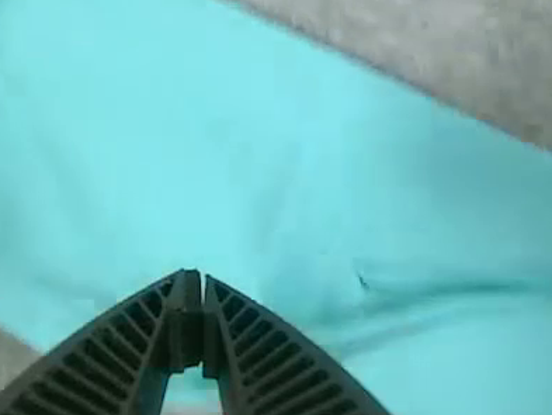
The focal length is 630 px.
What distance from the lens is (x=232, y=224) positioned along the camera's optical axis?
248 millimetres

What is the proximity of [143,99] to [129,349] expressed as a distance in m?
0.158

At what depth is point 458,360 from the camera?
0.250 metres

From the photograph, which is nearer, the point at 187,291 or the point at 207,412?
the point at 187,291

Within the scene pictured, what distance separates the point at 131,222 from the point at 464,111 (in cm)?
13.7

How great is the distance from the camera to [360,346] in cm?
25.0

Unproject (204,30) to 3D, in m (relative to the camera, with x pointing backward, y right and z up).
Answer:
(-0.245, -0.028, 0.069)

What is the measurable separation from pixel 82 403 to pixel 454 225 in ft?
0.609

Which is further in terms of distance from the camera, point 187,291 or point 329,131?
point 329,131

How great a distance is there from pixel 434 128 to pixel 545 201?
0.050m

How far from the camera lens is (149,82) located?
0.247m

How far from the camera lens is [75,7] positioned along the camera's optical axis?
247 millimetres

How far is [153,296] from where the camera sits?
124mm

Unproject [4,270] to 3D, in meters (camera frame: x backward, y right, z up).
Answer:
(-0.252, -0.109, -0.026)

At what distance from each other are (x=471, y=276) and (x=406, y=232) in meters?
0.029

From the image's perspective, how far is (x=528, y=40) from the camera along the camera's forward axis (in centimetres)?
24.7

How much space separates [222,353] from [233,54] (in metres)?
0.158

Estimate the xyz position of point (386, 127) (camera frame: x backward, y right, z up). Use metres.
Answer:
(-0.248, 0.043, 0.031)

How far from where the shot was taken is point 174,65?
0.808ft

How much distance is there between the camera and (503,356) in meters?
0.249

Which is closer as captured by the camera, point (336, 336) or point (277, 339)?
point (277, 339)
